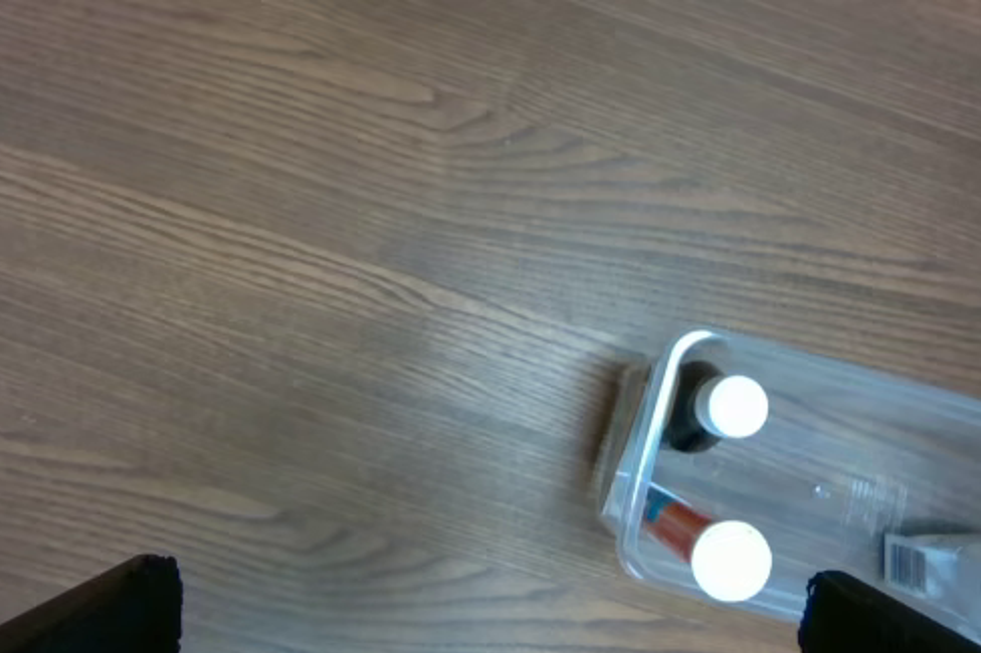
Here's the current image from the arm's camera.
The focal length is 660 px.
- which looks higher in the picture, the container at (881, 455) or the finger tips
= the container at (881, 455)
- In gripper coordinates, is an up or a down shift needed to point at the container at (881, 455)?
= down
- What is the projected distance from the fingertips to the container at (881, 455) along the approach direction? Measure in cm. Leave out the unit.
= 29.6
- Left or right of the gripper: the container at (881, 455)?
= right
